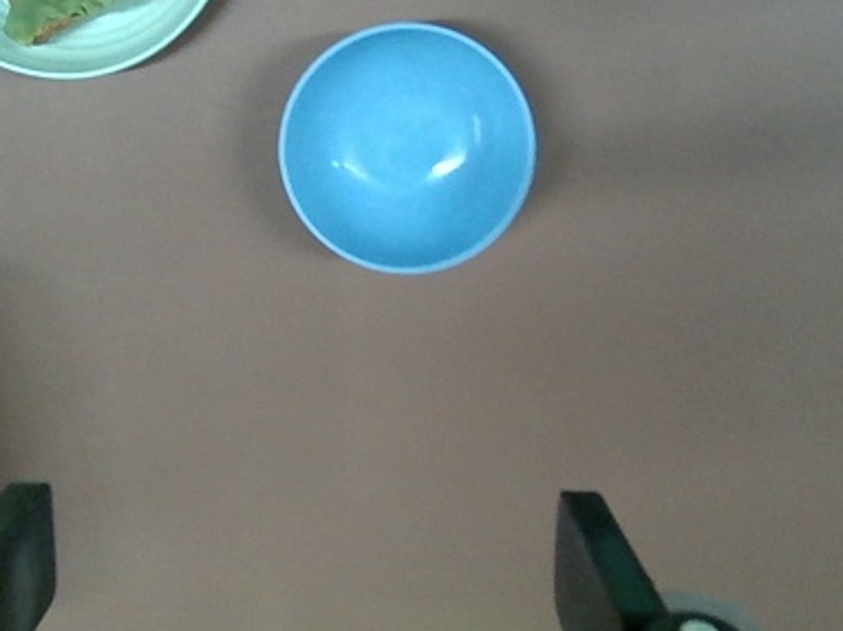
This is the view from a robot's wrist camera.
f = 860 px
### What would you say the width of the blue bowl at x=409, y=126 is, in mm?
137 millimeters

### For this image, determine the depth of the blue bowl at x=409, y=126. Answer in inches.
19.4 inches

